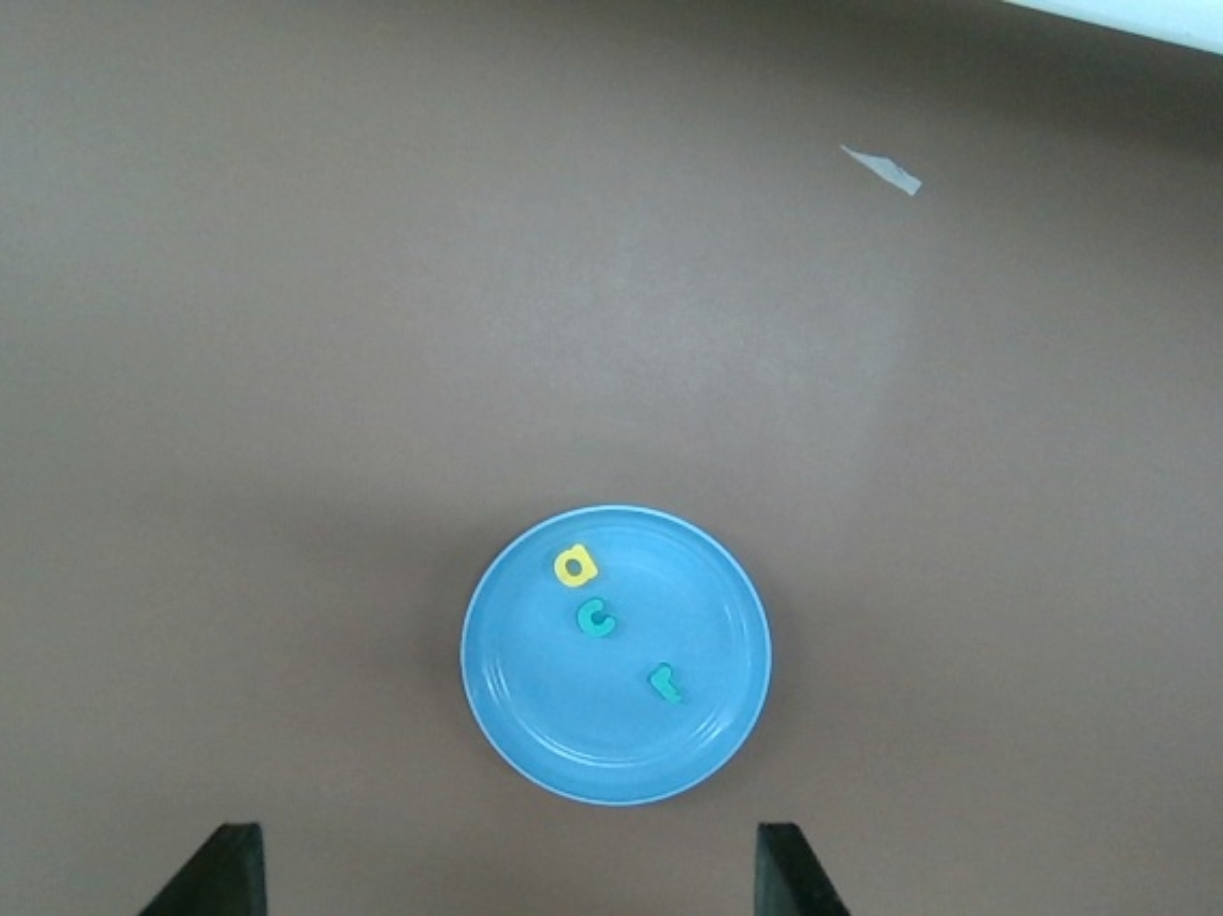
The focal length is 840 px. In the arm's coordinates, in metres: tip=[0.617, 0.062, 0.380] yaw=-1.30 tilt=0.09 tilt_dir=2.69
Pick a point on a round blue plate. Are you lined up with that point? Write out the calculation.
Round blue plate: pixel (731, 708)
Going straight down, the gripper lands at: (583, 531)
Offset right in the picture ≈ 0.094 m
Offset up in the picture ≈ -0.117 m
Picture right, in the arm's axes = (cos(yaw), sin(yaw)) = (cos(-1.30), sin(-1.30)) = (0.267, -0.964)
Picture up, in the arm's axes = (-sin(yaw), cos(yaw)) = (0.964, 0.267)
Move = offset right · picture right + offset up · picture up = 0.094 · (0.267, -0.964) + (-0.117) · (0.964, 0.267) = (-0.088, -0.122) m
Goal = tip + move = (0.617, 0.062) + (-0.088, -0.122) = (0.529, -0.060) m
Distance to move = √((-0.088)² + (-0.122)²) = 0.150 m
Lined up (within 0.02 m)? 0.150 ≥ 0.02, so no
